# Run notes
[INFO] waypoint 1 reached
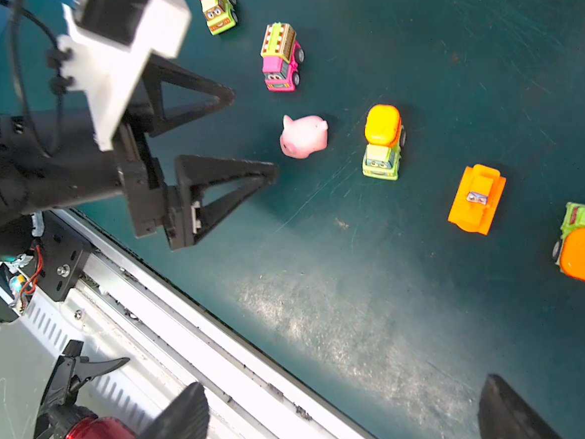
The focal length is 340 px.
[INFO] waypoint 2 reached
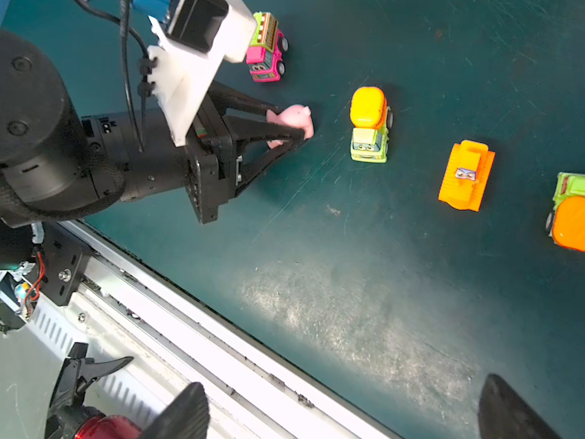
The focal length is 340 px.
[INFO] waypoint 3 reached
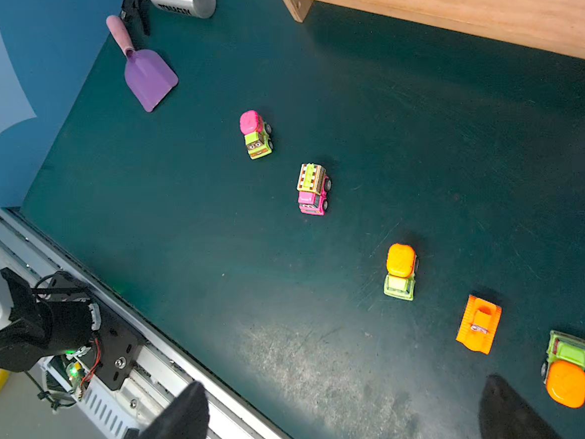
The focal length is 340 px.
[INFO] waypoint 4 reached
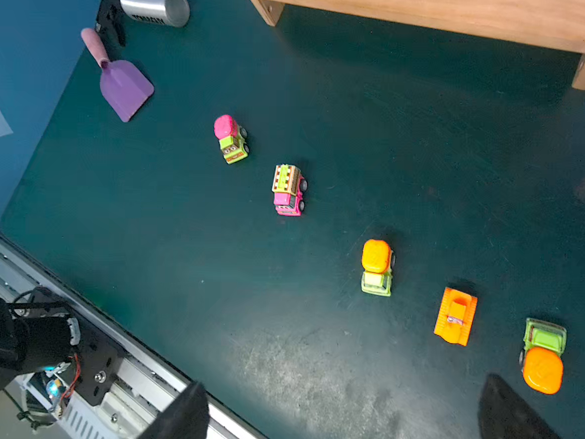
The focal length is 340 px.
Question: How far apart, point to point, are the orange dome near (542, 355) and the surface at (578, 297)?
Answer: About 6.7 cm apart.

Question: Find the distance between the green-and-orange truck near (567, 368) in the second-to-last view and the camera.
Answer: Close to 24.2 cm.

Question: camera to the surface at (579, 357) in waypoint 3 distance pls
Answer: Depth: 24.3 cm.

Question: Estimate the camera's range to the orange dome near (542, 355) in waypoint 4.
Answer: Estimated at 24.3 cm.

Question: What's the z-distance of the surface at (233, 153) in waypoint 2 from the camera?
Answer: 23.8 cm or so.

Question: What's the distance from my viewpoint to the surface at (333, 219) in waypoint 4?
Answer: About 38.0 cm.

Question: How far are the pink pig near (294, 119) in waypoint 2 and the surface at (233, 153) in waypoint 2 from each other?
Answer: Just about 7.8 cm.

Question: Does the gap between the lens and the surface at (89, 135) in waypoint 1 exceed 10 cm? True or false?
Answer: True

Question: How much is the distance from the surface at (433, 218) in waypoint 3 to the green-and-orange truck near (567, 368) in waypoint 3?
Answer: That's roughly 16.3 cm.

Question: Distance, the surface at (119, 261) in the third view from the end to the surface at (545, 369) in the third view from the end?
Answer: 40.8 cm

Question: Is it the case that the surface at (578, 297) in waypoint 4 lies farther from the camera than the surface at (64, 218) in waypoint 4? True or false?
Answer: False

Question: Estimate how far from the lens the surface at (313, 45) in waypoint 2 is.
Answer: 31.3 cm or so.

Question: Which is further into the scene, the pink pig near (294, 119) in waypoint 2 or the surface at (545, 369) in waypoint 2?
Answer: The pink pig near (294, 119) in waypoint 2 is more distant.

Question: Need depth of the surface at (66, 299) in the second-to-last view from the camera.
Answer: Maybe 52.5 cm.

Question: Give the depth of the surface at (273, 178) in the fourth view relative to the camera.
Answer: I'd say 42.5 cm.

